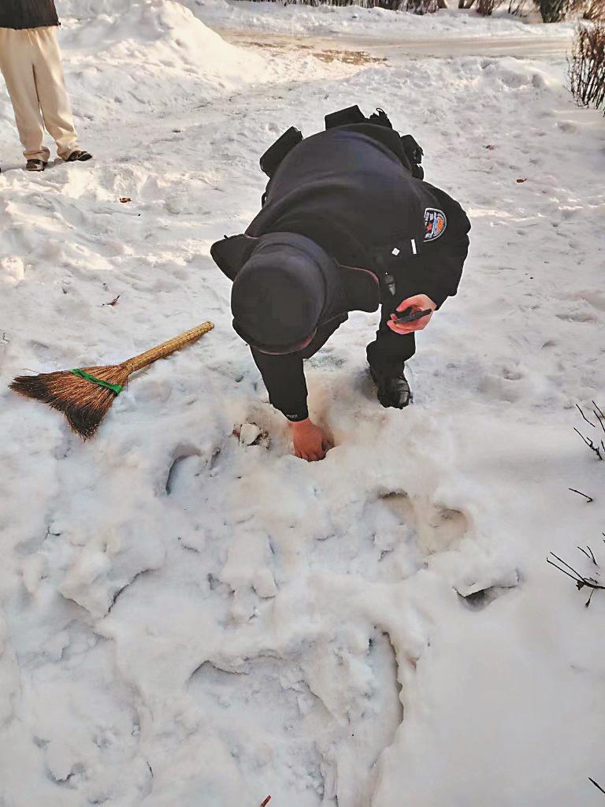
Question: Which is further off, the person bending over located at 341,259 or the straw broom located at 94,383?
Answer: The straw broom

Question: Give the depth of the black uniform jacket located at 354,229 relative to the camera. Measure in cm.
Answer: 210.8 cm

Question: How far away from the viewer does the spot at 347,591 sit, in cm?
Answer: 227.6 cm

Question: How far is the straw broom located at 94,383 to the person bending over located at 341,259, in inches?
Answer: 46.6 in

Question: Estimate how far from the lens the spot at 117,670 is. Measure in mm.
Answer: 2170 mm

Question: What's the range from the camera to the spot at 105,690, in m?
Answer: 2.149 m

